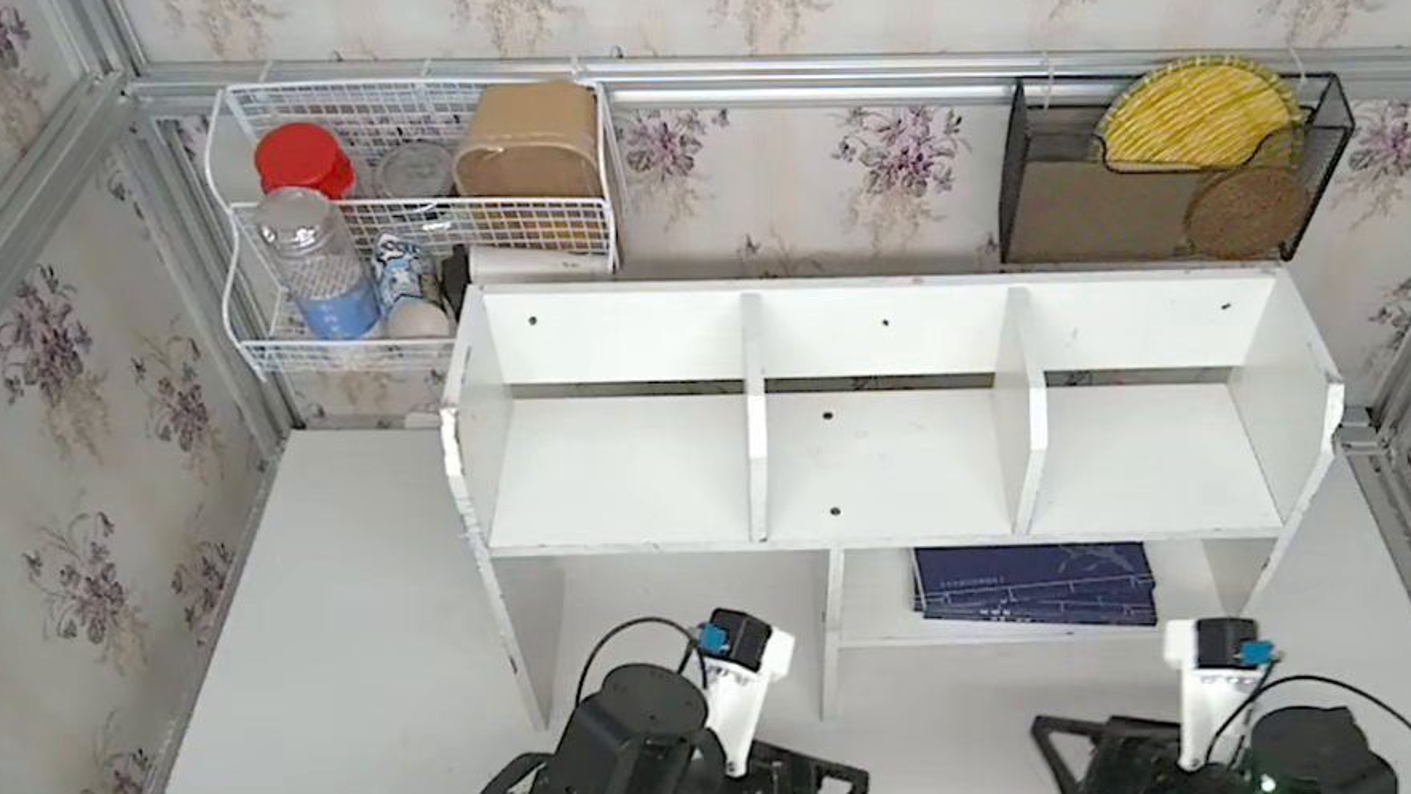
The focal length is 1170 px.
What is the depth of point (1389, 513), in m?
1.185
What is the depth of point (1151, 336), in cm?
85.8
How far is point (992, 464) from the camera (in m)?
0.865
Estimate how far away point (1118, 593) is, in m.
0.917
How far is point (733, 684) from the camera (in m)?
0.684
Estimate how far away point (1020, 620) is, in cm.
91.6
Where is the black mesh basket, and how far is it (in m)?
(1067, 205), 0.974 m
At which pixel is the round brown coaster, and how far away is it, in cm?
(1248, 211), 98.9 cm
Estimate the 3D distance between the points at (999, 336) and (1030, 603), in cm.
20.8
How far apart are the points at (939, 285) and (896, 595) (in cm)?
25.6
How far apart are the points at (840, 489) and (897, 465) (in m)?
0.047
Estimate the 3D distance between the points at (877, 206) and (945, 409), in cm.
29.8
